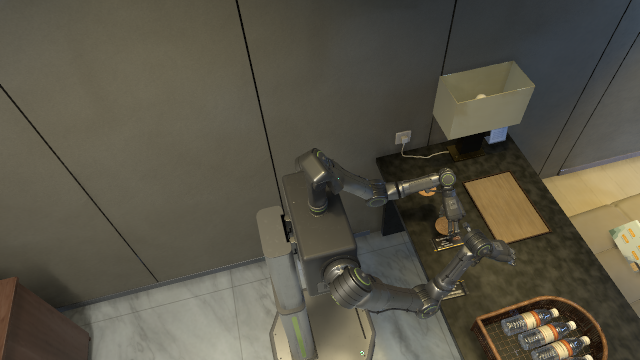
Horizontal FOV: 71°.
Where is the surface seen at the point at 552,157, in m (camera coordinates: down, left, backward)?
(-0.149, -1.535, -2.953)

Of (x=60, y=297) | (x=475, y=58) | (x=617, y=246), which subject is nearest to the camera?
(x=475, y=58)

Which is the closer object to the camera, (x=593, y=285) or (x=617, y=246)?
(x=593, y=285)

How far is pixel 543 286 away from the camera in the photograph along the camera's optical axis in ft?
6.484

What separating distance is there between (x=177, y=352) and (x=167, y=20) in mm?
1987

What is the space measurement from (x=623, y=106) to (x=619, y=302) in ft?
4.480

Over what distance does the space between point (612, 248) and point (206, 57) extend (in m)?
2.249

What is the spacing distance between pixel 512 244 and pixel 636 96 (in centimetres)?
137.1

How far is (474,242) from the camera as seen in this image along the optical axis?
153.6 cm

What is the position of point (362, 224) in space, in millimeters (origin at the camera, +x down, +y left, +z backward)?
(300, -286, -3013)

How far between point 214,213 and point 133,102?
0.878 meters

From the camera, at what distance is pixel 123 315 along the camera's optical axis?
287.2 centimetres

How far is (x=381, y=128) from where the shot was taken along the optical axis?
2.314 meters

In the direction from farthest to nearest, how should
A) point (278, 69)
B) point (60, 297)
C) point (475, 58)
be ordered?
point (60, 297) → point (475, 58) → point (278, 69)

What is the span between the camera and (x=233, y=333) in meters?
2.758

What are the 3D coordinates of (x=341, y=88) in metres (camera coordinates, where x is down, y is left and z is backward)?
(-0.416, -0.098, -2.036)

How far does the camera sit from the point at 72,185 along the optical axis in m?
2.087

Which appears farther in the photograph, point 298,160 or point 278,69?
point 278,69

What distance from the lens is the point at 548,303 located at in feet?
6.086

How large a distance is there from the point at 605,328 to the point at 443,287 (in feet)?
2.587

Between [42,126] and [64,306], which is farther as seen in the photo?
[64,306]

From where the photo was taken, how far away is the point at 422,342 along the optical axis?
2658 millimetres

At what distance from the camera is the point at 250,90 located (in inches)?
75.50
